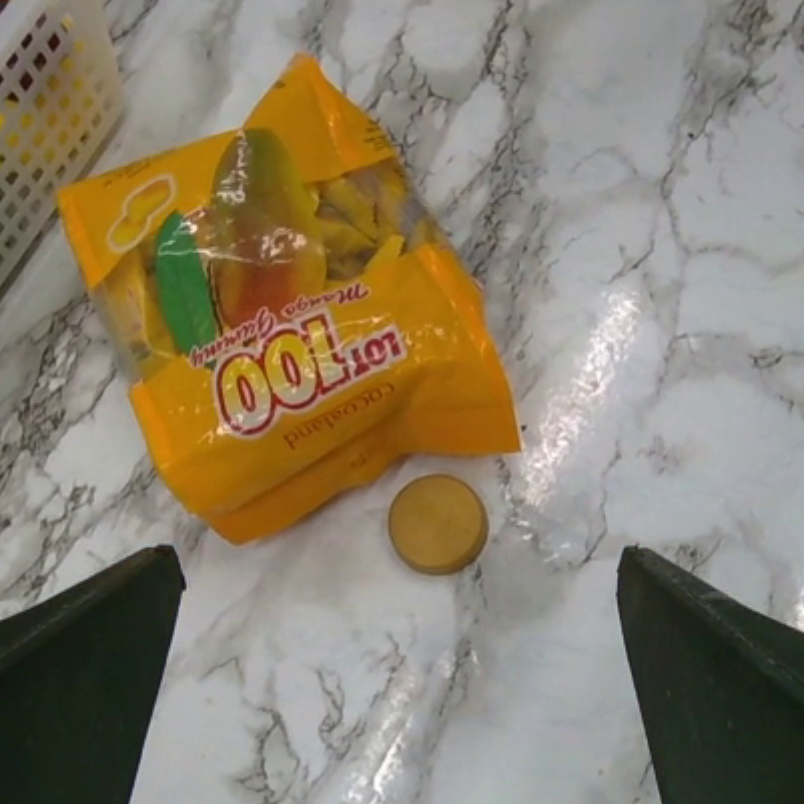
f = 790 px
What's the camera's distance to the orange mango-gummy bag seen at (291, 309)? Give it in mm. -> 279 mm, roughly.
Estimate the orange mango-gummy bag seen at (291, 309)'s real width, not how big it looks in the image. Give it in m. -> 0.129 m
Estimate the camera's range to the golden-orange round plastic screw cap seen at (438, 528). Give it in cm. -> Roughly 31.4 cm from the viewpoint.
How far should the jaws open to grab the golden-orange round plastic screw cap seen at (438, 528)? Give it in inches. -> Something like 1.5 in.
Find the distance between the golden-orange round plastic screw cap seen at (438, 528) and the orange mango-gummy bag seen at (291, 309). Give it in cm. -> My estimate is 10.2 cm.
